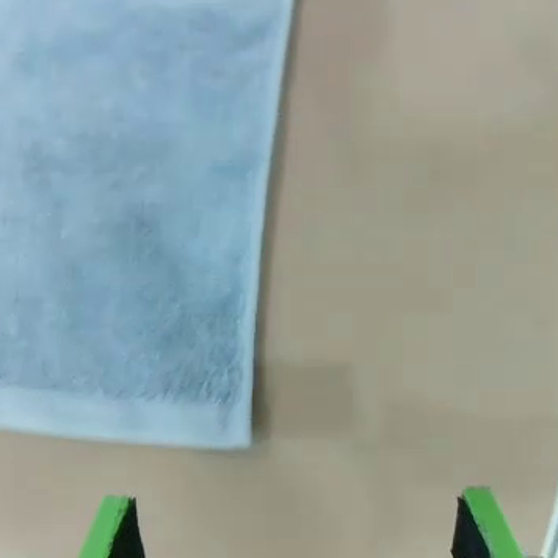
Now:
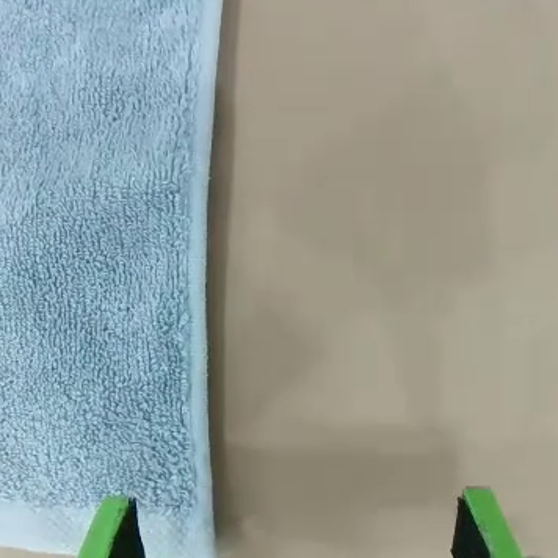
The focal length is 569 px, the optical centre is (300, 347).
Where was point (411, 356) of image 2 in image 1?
[400, 291]
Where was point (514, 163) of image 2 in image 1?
[474, 165]
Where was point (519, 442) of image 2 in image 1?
[477, 361]
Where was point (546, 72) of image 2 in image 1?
[499, 104]
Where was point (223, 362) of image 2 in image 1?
[270, 289]
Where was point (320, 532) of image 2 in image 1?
[330, 422]
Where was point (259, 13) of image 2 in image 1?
[308, 56]
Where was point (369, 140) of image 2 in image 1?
[377, 145]
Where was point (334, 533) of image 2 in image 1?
[341, 424]
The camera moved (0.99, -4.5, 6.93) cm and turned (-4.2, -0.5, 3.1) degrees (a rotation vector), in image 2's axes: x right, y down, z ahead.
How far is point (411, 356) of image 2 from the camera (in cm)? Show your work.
Match in image 1: (400, 291)
Lens distortion: small
With the camera's turn undone = (400, 291) rotated by (4.2, 0.5, -3.1) degrees = (402, 243)
Parallax in y = 243 − 356 = -113 px
Pixels from centre = 243 − 347 = -104 px
Depth = (focal length × move down − pixels from centre × move ahead) / parallax = (569 × (-4.5) − (-104) × 6.93) / (-113) = (-2560.5 − (-720.72)) / (-113) = -1839.78 / (-113) = 16.3 cm
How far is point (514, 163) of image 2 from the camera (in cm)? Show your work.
Match in image 1: (474, 165)
Lens distortion: too large to triangulate
Estimated depth ≈ 14.9 cm
